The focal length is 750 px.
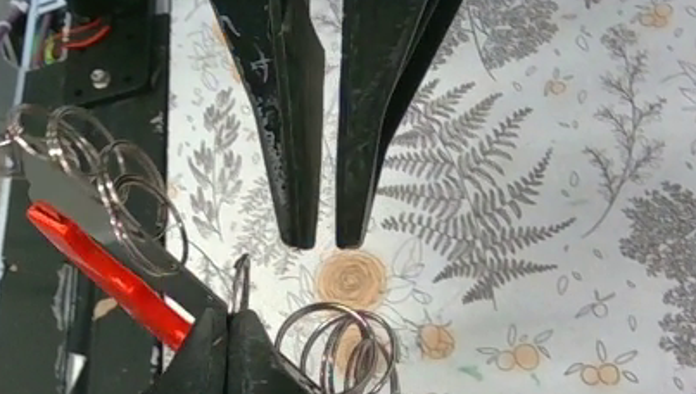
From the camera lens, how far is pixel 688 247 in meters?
0.387

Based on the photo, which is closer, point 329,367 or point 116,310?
point 329,367

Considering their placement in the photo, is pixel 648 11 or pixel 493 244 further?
pixel 648 11

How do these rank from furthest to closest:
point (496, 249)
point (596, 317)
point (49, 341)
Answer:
point (49, 341)
point (496, 249)
point (596, 317)

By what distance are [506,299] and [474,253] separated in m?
0.031

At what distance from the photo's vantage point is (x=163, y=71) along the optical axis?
0.525 m

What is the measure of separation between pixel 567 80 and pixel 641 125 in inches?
1.90

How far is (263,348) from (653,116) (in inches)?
14.03

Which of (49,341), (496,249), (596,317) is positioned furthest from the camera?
(49,341)

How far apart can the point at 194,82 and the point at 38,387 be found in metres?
0.228

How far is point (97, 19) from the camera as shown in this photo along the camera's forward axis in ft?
1.796

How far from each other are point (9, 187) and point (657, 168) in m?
0.411

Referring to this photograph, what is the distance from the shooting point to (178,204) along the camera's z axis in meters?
0.469

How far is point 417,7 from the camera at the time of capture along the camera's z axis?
15.6cm

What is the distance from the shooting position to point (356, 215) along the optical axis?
182 millimetres

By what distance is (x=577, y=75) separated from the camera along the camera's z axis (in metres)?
0.446

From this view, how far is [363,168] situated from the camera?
0.175 metres

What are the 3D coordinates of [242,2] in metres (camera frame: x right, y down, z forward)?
(-0.023, -0.041, 0.158)

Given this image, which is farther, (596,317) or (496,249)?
(496,249)

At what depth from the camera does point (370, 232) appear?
0.429 metres

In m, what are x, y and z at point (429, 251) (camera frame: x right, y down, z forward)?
(0.042, 0.030, 0.416)

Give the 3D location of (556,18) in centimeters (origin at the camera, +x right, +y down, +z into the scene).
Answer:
(11.9, -10.4, 46.6)

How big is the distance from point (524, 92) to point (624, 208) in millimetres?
89
